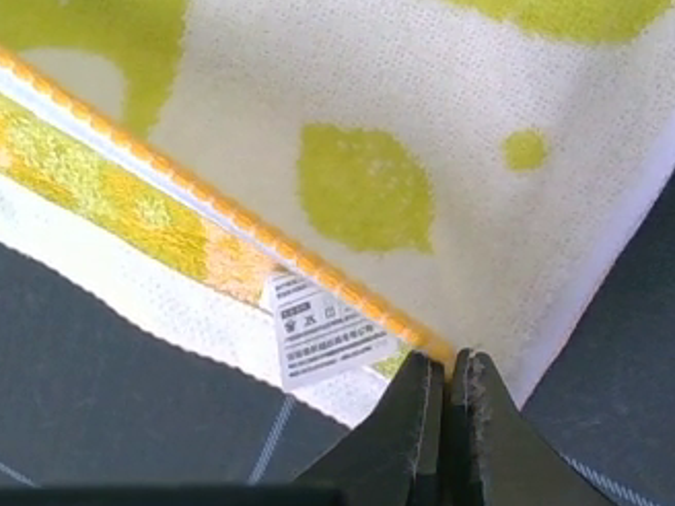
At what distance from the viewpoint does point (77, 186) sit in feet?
0.712

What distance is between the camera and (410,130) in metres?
0.175

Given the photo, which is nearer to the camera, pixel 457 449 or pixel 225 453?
pixel 457 449

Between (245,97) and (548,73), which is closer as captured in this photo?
(548,73)

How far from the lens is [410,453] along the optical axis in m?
0.094

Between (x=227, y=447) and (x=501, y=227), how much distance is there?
111 millimetres

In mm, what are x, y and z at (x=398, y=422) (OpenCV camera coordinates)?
(8, 22, 105)

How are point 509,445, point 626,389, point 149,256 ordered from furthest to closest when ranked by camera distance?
point 149,256, point 626,389, point 509,445

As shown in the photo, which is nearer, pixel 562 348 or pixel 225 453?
pixel 562 348

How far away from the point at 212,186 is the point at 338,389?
5.8cm

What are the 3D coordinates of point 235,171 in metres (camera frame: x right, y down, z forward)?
(-0.022, -0.018, 0.190)

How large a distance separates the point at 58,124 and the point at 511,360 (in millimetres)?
122

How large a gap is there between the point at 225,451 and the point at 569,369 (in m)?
0.105

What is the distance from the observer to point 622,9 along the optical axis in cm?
15.1

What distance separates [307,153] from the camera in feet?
0.604

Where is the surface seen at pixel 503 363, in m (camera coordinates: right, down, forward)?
(0.038, 0.025, 0.183)

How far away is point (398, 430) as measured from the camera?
10.1 centimetres

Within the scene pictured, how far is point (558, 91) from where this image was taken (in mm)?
160

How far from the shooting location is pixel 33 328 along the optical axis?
0.248 m

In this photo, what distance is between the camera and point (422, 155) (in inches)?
6.89

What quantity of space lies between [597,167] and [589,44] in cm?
2.5

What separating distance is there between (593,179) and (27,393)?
0.605 feet

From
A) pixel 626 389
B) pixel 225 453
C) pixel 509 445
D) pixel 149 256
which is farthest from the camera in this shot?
pixel 225 453
